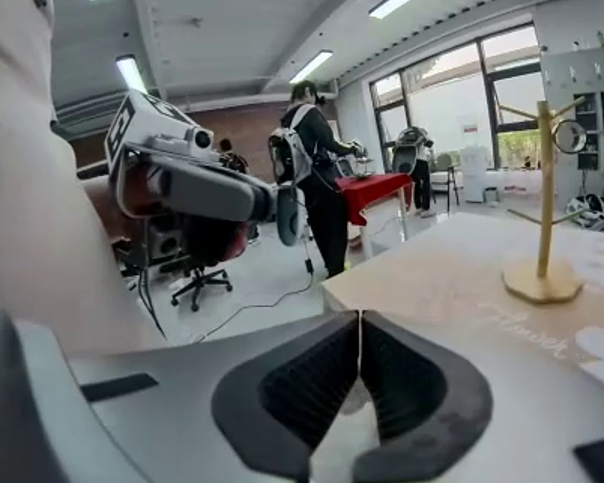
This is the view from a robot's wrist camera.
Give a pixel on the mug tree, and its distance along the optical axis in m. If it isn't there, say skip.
(x=543, y=215), 0.25 m
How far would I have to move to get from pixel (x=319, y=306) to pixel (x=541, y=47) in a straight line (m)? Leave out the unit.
3.82
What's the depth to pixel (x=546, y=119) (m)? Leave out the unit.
0.18
